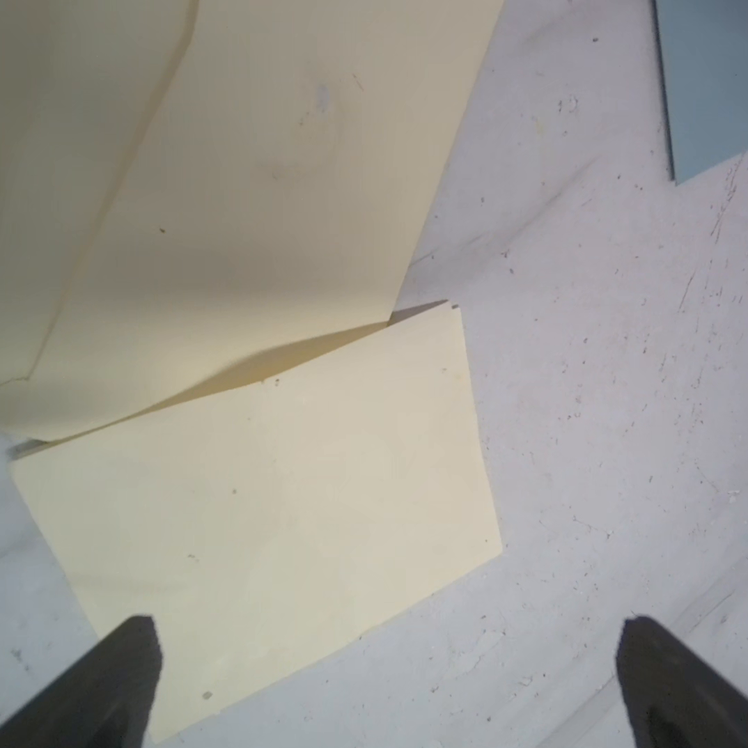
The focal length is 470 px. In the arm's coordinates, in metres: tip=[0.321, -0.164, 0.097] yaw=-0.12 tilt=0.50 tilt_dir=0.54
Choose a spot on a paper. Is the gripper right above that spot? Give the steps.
Paper: pixel (269, 513)
Spot straight below the gripper: (308, 493)
Error right in the picture ≈ -0.014 m
Error up in the picture ≈ -0.005 m
Picture right, in the arm's axes = (cos(yaw), sin(yaw)) = (cos(-0.12), sin(-0.12)) = (0.993, -0.120)
Picture up, in the arm's axes = (-sin(yaw), cos(yaw)) = (0.120, 0.993)
Move = error right × picture right + error up × picture up = -0.014 × (0.993, -0.120) + (-0.005) × (0.120, 0.993) = (-0.015, -0.003) m
Target = tip + move = (0.321, -0.164) + (-0.015, -0.003) = (0.306, -0.167) m
Distance to move = √((-0.015)² + (-0.003)²) = 0.015 m
Lined up (within 0.02 m)? 0.015 < 0.02, so yes
